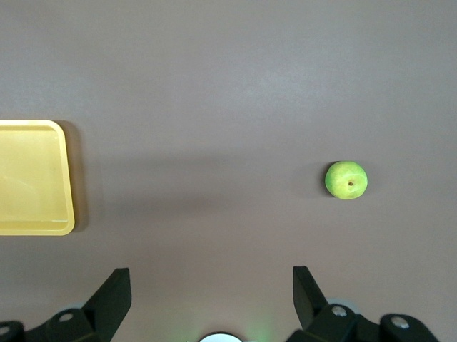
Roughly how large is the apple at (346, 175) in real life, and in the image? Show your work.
Actual size ≈ 8.0 cm
Edges: (346, 161), (346, 199)
Apparent size = 199 - 161 = 38 px
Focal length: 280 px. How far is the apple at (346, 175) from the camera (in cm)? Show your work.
Depth = focal length · actual size / apparent size = 280 · 8.0 / 38 = 58.9 cm
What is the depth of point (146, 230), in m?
0.656
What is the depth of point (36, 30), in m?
0.573
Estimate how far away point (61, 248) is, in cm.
67.0
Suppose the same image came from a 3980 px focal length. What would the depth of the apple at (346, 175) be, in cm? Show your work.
Depth = focal length · actual size / apparent size = 3980 · 8.0 / 38 = 837.9 cm
